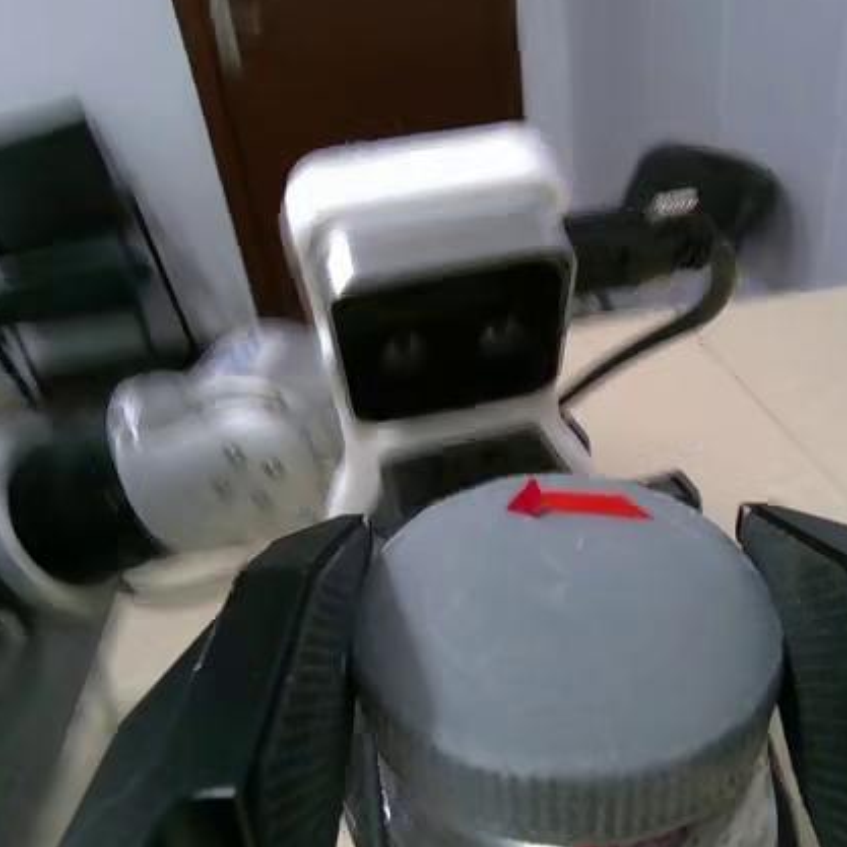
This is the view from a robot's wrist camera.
the ribbed grey lid est. width (centimeters) = 4.3
depth to the ribbed grey lid (centimeters) = 7.7
